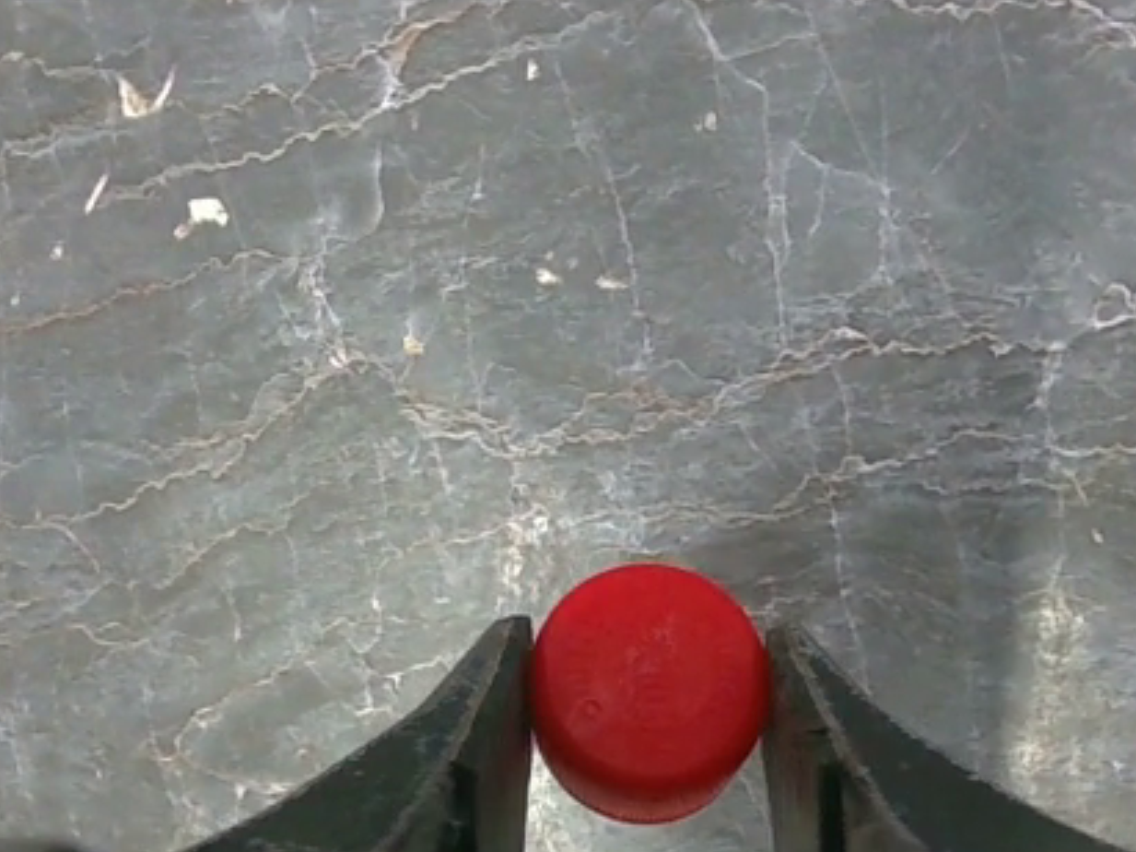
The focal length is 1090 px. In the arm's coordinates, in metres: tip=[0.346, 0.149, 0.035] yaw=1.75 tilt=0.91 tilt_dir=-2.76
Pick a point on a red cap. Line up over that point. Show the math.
Red cap: at (648, 670)
Spot straight below the gripper: (648, 648)
Offset right in the image ≈ 0.002 m
Offset up in the image ≈ -0.001 m
Image right, in the arm's axes = (cos(yaw), sin(yaw)) = (cos(1.75), sin(1.75)) = (-0.178, 0.984)
Image up, in the arm's axes = (-sin(yaw), cos(yaw)) = (-0.984, -0.178)
Move = offset right * image right + offset up * image up = 0.002 * (-0.178, 0.984) + (-0.001) * (-0.984, -0.178) = (0.001, 0.002) m
New position = tip + move = (0.346, 0.149) + (0.001, 0.002) = (0.347, 0.151) m
Length of the move = sqrt(0.001^2 + 0.002^2) = 0.002 m
Lined up to begin with (within 0.02 m)? 0.002 < 0.02, so yes
